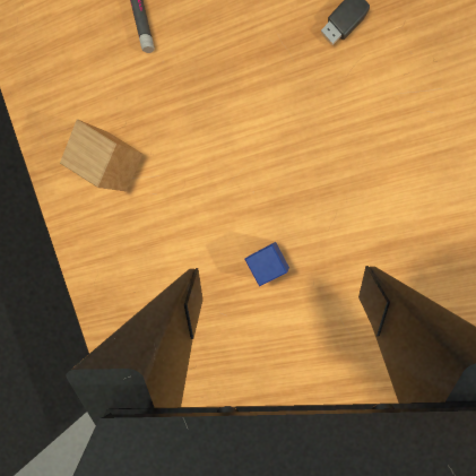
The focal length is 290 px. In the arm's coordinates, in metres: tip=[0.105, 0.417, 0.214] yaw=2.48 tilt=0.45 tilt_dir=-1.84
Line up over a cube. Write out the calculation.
Cube: at (267, 264)
Going straight down, the gripper lands at: (297, 247)
Offset right in the picture ≈ -0.024 m
Offset up in the picture ≈ -0.012 m
Picture right, in the arm's axes = (cos(yaw), sin(yaw)) = (cos(2.48), sin(2.48)) = (-0.789, 0.614)
Picture up, in the arm's axes = (-sin(yaw), cos(yaw)) = (-0.614, -0.789)
Move = offset right · picture right + offset up · picture up = -0.024 · (-0.789, 0.614) + (-0.012) · (-0.614, -0.789) = (0.026, -0.005) m
Goal = tip + move = (0.105, 0.417) + (0.026, -0.005) = (0.131, 0.412) m
Distance to move = √(0.026² + (-0.005)²) = 0.026 m
Lined up to begin with (within 0.02 m)? 0.026 ≥ 0.02, so no
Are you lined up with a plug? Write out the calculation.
Plug: at (345, 18)
Going straight down, the gripper lands at: (297, 247)
Offset right in the picture ≈ 0.035 m
Offset up in the picture ≈ 0.178 m
Picture right, in the arm's axes = (cos(yaw), sin(yaw)) = (cos(2.48), sin(2.48)) = (-0.789, 0.614)
Picture up, in the arm's axes = (-sin(yaw), cos(yaw)) = (-0.614, -0.789)
Move = offset right · picture right + offset up · picture up = 0.035 · (-0.789, 0.614) + 0.178 · (-0.614, -0.789) = (-0.137, -0.119) m
Goal = tip + move = (0.105, 0.417) + (-0.137, -0.119) = (-0.032, 0.298) m
Distance to move = √((-0.137)² + (-0.119)²) = 0.181 m
Lined up (within 0.02 m)? 0.181 ≥ 0.02, so no
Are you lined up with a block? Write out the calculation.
Block: at (100, 157)
Going straight down, the gripper lands at: (297, 247)
Offset right in the picture ≈ -0.163 m
Offset up in the picture ≈ 0.077 m
Picture right, in the arm's axes = (cos(yaw), sin(yaw)) = (cos(2.48), sin(2.48)) = (-0.789, 0.614)
Picture up, in the arm's axes = (-sin(yaw), cos(yaw)) = (-0.614, -0.789)
Move = offset right · picture right + offset up · picture up = -0.163 · (-0.789, 0.614) + 0.077 · (-0.614, -0.789) = (0.081, -0.161) m
Goal = tip + move = (0.105, 0.417) + (0.081, -0.161) = (0.186, 0.256) m
Distance to move = √(0.081² + (-0.161)²) = 0.180 m
Lined up (within 0.02 m)? 0.180 ≥ 0.02, so no
